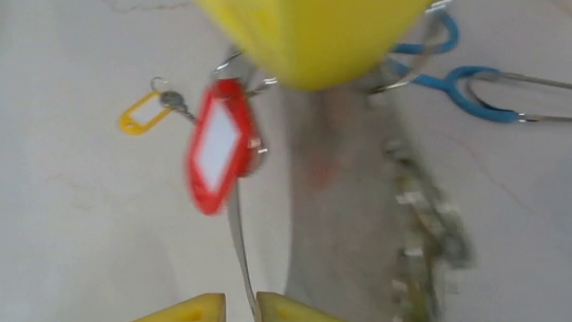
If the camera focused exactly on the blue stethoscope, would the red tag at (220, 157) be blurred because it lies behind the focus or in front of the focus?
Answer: in front of the focus
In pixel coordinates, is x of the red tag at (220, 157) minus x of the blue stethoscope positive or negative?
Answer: negative
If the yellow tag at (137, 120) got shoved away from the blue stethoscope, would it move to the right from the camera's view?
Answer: no
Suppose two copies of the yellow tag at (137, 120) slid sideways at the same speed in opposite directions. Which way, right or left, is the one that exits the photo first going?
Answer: left
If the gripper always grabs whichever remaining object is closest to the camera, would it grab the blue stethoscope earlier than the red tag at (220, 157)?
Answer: no
